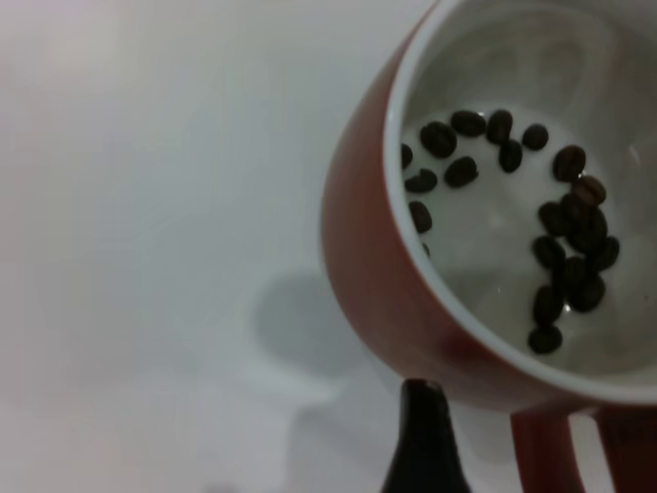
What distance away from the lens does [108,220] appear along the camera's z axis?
0.187m

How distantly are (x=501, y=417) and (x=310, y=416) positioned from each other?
2.21 inches

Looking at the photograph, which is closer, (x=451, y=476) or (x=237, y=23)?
(x=451, y=476)

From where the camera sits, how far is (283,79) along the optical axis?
198mm

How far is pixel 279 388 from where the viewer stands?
0.182 metres

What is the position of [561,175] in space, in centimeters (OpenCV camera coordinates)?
(7.5, -2.4, 19.8)

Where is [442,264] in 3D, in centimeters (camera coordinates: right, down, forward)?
(3.7, 0.4, 19.3)

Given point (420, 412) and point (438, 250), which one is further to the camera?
point (438, 250)

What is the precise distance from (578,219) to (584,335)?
3.5 centimetres

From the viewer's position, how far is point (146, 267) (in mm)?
186

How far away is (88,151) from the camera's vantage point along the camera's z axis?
18.9cm

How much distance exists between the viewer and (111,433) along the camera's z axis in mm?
178

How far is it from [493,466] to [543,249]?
0.220ft

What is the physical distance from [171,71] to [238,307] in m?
0.076

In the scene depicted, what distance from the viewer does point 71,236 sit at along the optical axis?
18.3 cm

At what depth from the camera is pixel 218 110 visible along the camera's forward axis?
19.4cm

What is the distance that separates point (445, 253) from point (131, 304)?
95 millimetres

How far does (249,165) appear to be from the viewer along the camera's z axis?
192 mm

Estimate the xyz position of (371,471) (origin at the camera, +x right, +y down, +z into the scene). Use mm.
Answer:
(14, 64, 181)

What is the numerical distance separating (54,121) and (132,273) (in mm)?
51
